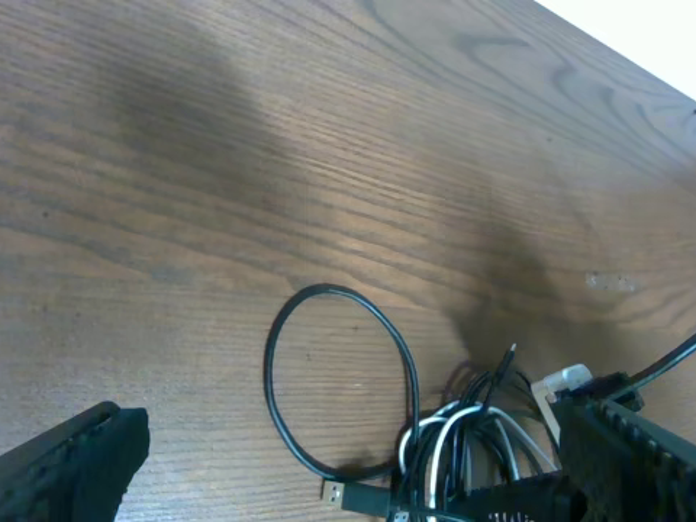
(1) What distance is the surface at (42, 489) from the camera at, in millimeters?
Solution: The camera is separated from the surface at (42, 489) by 69 mm.
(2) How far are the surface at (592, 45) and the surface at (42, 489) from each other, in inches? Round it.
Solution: Going straight from the surface at (592, 45) to the surface at (42, 489) covers 26 in.
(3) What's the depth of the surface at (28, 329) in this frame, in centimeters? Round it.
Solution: Along the camera's viewing axis, the surface at (28, 329) is 22 cm out.
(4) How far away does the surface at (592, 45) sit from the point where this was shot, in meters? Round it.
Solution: From the viewpoint of this photo, the surface at (592, 45) is 0.55 m away.
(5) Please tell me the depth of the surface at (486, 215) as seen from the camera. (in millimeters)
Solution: The surface at (486, 215) has a depth from the camera of 393 mm.
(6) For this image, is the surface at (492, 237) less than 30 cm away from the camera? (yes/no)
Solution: no
